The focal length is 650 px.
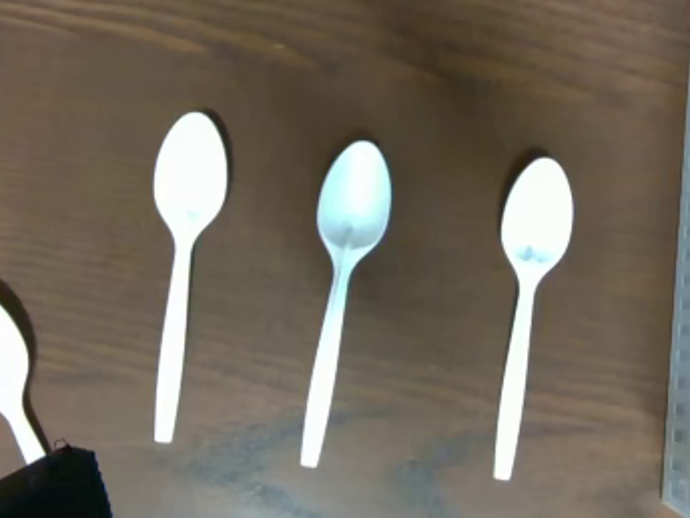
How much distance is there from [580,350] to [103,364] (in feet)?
0.812

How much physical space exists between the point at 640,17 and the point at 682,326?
18.4 cm

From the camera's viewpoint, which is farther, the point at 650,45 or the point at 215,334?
the point at 650,45

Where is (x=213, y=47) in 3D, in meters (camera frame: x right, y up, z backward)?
(-0.073, 0.118, -0.370)

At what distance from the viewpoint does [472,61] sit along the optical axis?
366mm

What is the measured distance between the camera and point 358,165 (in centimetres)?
33.9

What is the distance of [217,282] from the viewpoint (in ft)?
1.141

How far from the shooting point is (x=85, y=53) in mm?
371

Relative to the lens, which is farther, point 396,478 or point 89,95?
point 89,95

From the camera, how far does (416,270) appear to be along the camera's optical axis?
0.347 m

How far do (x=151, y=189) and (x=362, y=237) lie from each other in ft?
0.381

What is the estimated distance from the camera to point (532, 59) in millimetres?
366

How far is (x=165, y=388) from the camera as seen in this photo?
1.113 feet

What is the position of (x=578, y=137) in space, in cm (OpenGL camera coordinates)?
(13.2, 6.9, -35.8)

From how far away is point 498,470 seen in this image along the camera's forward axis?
1.078 ft

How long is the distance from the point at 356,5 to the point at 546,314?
205 mm

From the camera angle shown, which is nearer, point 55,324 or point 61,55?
point 55,324

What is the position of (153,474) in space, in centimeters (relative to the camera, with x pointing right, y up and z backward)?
(-9.4, -10.7, -33.2)

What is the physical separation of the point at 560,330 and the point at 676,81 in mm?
164

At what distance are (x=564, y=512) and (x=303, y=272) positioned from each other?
183 mm

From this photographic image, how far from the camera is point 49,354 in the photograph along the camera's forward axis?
34.3 centimetres
